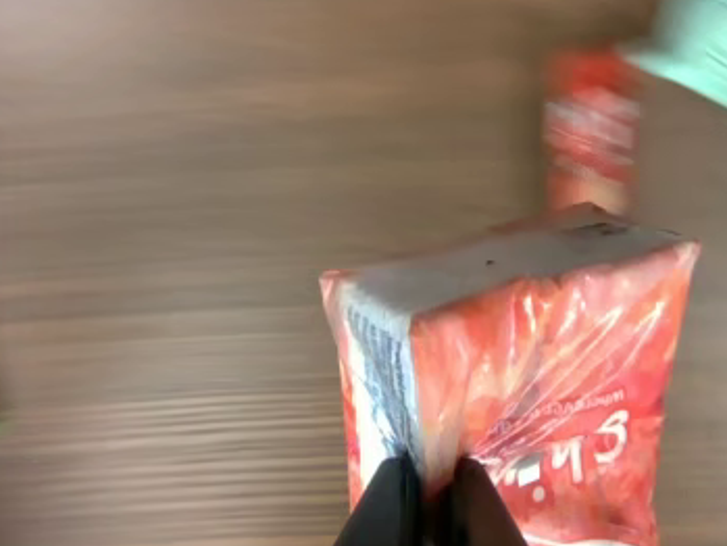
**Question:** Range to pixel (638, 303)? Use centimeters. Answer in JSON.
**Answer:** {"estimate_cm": 8.7}

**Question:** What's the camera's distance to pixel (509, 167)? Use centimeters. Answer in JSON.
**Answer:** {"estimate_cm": 25.8}

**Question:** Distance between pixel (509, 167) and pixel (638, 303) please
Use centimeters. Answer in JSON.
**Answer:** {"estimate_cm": 17.8}

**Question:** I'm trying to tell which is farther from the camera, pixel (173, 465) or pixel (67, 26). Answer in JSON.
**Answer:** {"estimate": "pixel (173, 465)"}

